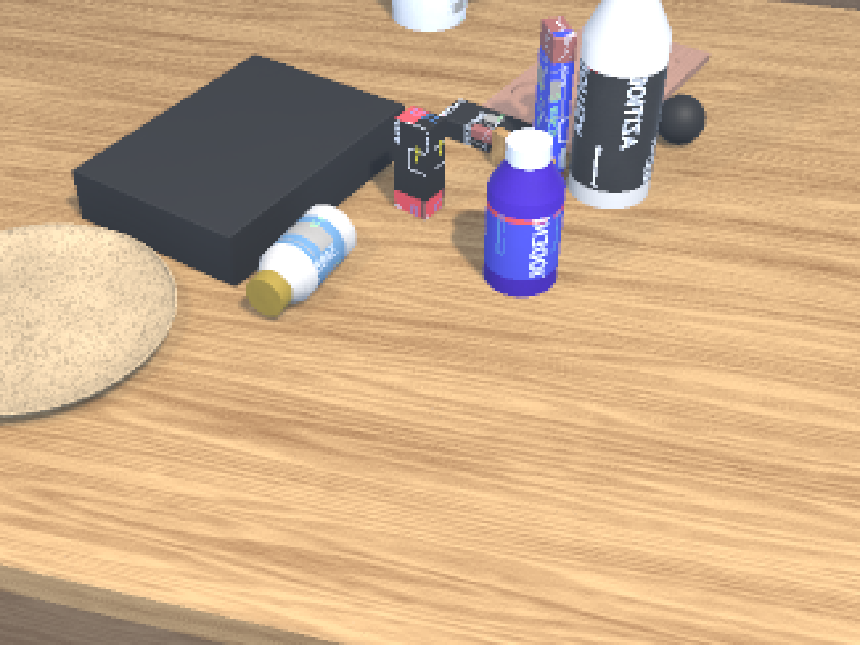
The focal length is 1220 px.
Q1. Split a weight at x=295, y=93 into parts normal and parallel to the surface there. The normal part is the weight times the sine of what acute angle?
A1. about 90 deg

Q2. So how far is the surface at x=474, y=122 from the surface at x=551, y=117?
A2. about 3 inches

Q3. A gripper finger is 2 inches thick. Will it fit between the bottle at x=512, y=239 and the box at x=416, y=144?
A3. yes

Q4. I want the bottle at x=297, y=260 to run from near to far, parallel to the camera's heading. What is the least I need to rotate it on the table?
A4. about 27 deg

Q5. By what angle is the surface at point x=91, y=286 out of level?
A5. about 0 deg

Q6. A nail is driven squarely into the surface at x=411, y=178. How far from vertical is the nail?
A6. about 90 deg

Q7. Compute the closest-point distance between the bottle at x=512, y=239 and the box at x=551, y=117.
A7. about 4 inches

